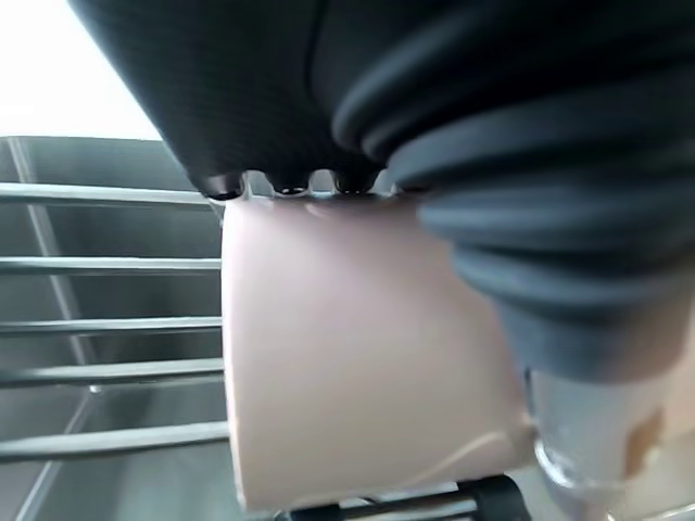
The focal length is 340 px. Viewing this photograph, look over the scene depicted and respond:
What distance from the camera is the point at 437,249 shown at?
0.281ft

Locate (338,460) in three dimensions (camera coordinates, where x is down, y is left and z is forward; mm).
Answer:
(43, 4, 81)

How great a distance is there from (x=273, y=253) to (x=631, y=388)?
8.1cm

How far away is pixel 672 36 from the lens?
0.04 metres

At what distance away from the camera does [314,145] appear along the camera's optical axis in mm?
82

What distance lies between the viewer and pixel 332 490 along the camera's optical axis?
0.09m

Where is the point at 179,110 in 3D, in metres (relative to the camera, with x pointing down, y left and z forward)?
(-0.035, 0.036, 0.070)

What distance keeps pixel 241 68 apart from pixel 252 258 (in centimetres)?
4.0

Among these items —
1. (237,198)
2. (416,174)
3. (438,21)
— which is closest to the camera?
(438,21)

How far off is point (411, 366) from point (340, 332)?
0.02 m

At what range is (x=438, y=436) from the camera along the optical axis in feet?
0.27

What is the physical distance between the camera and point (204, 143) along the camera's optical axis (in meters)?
0.08

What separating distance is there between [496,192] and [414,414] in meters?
0.05

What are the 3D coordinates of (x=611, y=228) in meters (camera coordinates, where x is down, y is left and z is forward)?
(-0.008, -0.038, 0.050)

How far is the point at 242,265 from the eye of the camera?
8.4 cm

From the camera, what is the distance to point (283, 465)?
3.18 inches

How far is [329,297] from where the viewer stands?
80 mm

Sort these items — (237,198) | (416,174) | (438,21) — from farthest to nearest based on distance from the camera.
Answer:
(237,198)
(416,174)
(438,21)

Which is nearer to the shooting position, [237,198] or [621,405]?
[621,405]

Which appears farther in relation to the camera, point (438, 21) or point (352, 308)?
point (352, 308)

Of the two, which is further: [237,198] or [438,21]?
[237,198]

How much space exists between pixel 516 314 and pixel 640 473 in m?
0.05

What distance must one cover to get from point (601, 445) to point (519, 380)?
0.02m
